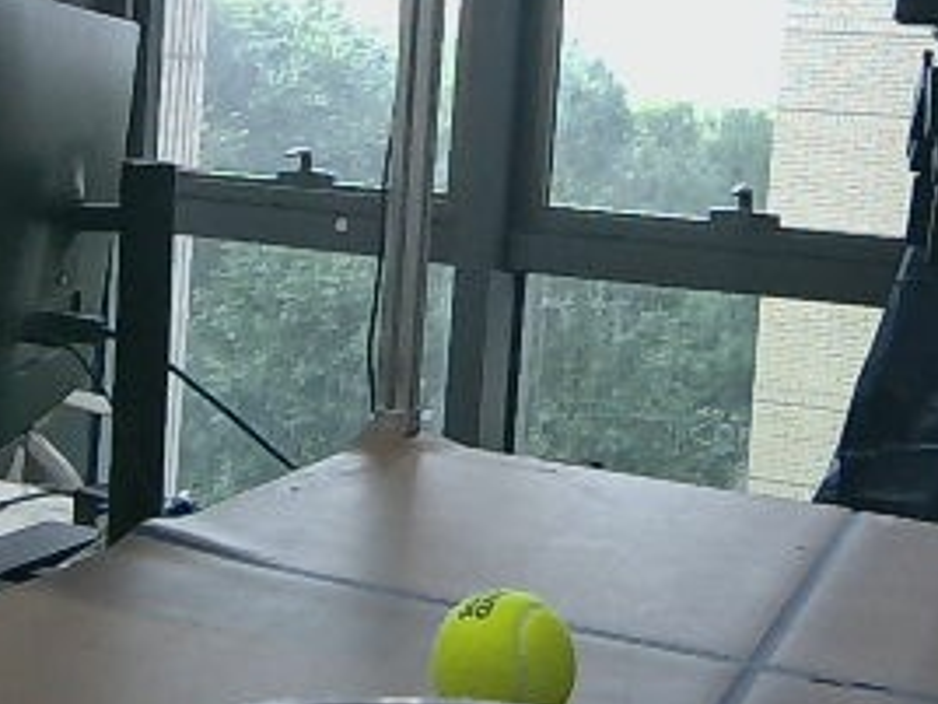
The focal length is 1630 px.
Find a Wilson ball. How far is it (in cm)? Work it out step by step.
Location: (505, 646)
Edges: (436, 638), (572, 652)
Span in pixels = sqrt((572 - 436)**2 + (652 - 638)**2) = 137 px
Real span ~ 6.2 cm
Distance = focal length * real span / span in pixels = 1630 * 6.2 / 137 = 73.8 cm
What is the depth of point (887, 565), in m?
1.094
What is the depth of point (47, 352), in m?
1.222
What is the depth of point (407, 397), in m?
1.374
